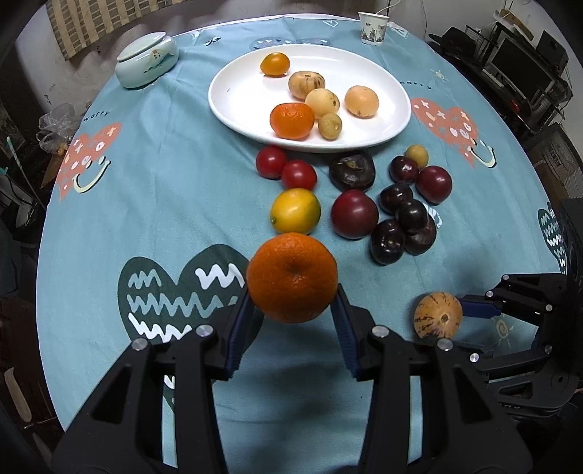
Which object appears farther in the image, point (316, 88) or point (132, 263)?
point (316, 88)

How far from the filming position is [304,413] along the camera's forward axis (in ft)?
0.427

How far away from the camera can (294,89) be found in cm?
23.2

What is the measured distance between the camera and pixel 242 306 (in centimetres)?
9.6

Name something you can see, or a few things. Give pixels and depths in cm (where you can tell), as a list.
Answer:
- yellow fruit (295, 210): 16.3 cm
- paper cup (372, 24)
- pale lidded bowl (146, 64): 25.0 cm
- white plate (234, 105): 24.0 cm
- round table (153, 204): 19.4 cm

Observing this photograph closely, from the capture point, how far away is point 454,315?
125mm

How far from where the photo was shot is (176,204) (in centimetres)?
19.5

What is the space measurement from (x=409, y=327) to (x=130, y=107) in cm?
47.8

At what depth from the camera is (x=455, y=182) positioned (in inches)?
8.63

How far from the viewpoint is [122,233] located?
0.182m

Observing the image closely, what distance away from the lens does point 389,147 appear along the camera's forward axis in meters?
0.226

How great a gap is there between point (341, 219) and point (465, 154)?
24.7cm

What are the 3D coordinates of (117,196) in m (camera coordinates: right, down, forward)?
(-0.199, -0.040, 0.196)

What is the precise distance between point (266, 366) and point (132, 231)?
0.177 metres

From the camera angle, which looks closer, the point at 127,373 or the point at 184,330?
the point at 127,373

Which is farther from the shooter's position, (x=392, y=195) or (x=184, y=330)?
(x=392, y=195)

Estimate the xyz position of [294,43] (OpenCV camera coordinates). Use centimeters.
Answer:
(0.6, -38.5, 33.9)

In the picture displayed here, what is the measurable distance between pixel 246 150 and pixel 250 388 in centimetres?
22.0
